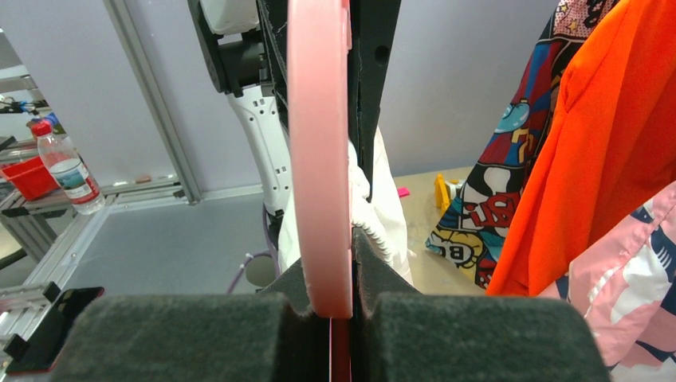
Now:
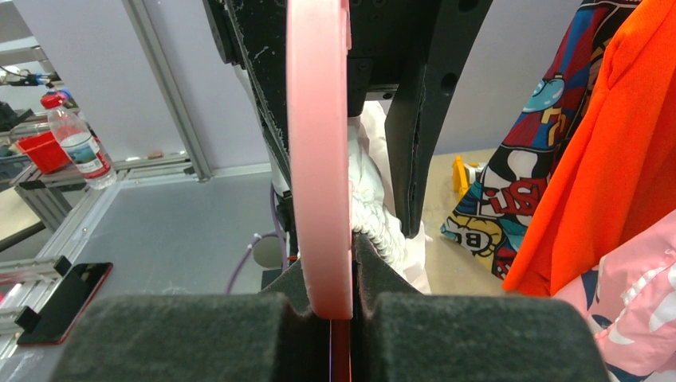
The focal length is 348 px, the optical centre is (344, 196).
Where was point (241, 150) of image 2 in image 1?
[231, 173]
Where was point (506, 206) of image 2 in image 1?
[485, 219]
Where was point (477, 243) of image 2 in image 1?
[460, 256]
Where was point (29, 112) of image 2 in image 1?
[12, 139]
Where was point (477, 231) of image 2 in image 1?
[460, 244]
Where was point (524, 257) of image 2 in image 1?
[504, 266]
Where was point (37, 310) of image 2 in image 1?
[26, 338]
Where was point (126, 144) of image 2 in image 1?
[113, 169]
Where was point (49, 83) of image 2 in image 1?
[33, 110]
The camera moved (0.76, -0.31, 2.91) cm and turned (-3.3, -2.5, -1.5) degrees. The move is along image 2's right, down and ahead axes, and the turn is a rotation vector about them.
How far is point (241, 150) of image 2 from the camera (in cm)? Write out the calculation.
Match in image 1: (231, 173)
Lens distortion: small
With the camera's turn undone = (231, 173) rotated by (3.3, 2.5, 1.5) degrees = (248, 150)
Parallax in x = 248 - 241 = 7 px, too small to triangulate
Depth by eye ~ 84.2 cm
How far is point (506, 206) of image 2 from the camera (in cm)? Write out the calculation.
Match in image 1: (485, 219)
Lens distortion: small
With the camera's turn undone = (485, 219) rotated by (3.3, 2.5, 1.5) degrees = (502, 203)
Parallax in x = 502 - 506 = -4 px, too small to triangulate
Depth by eye ~ 51.1 cm
